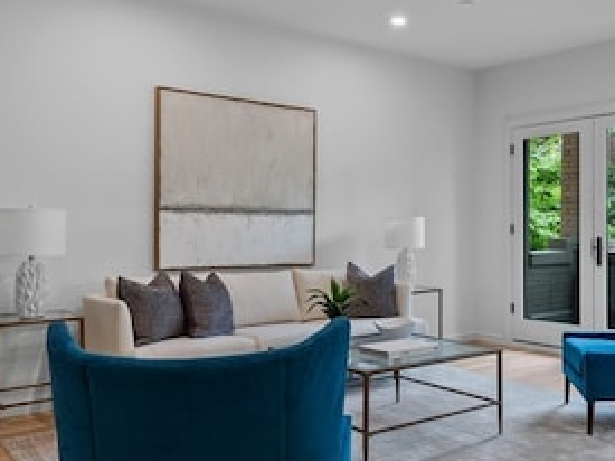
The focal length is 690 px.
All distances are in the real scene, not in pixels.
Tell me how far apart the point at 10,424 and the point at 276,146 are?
2.54 meters

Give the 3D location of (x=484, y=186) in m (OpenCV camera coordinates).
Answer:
(1.79, -0.44, 6.68)

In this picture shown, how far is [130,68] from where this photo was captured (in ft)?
16.3

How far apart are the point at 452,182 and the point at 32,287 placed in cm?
381

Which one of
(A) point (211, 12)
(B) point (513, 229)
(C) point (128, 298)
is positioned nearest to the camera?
(C) point (128, 298)

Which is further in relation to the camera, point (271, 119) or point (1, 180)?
point (271, 119)

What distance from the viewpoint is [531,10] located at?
190 inches

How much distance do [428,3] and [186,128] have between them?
193cm

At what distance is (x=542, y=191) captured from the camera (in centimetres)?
613

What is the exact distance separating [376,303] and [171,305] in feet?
4.74

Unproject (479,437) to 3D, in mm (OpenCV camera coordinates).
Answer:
(916, 1096, 3505)

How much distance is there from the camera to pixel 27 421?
442 centimetres

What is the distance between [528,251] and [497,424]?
289 cm

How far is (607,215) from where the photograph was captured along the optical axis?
218 inches

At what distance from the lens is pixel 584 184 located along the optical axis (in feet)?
18.7

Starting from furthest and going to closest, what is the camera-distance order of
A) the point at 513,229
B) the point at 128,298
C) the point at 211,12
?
the point at 513,229 → the point at 211,12 → the point at 128,298

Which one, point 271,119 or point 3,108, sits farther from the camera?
point 271,119

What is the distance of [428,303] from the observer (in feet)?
21.2

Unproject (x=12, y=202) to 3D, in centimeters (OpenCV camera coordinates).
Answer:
(-171, -17, 458)

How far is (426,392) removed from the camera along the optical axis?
14.7 ft

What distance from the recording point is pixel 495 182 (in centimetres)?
655

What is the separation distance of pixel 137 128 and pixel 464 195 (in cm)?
319

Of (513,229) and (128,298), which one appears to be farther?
(513,229)
